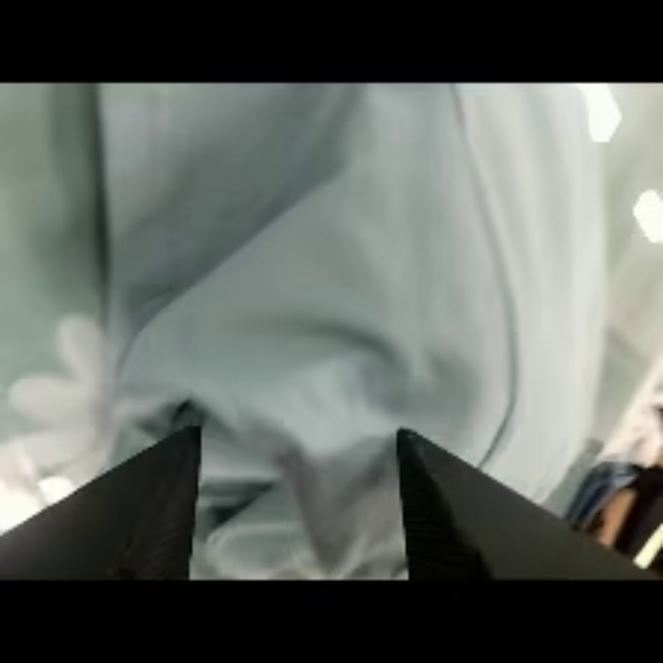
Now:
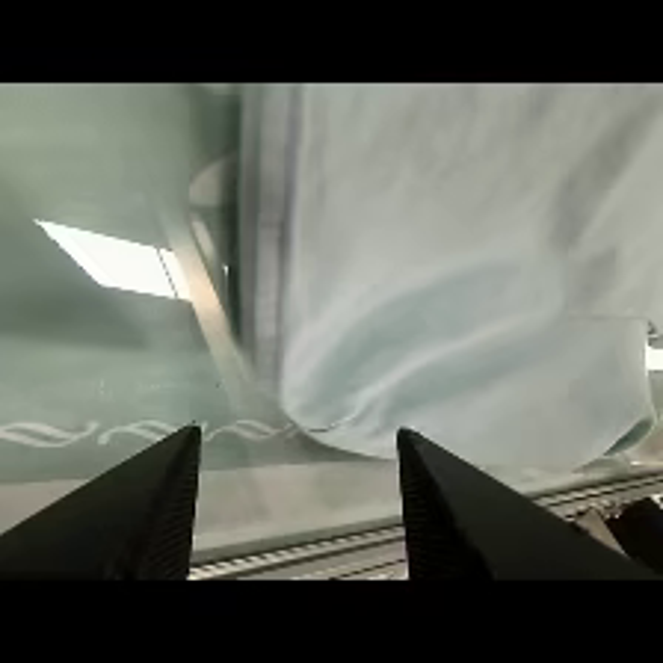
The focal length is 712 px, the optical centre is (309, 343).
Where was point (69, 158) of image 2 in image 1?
out of view
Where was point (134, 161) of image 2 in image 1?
out of view
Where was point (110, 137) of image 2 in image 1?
out of view
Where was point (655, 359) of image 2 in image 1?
hidden
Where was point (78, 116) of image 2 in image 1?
out of view
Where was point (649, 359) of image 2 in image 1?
hidden
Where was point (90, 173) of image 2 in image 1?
out of view
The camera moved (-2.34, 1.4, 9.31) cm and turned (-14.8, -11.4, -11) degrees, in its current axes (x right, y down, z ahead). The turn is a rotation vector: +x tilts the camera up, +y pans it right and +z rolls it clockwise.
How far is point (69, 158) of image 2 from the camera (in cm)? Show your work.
In image 1: out of view, so can't triangulate
Depth by eye ≈ 13.5 cm
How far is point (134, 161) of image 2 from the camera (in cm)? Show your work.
In image 1: out of view, so can't triangulate
Depth by eye ≈ 14.3 cm
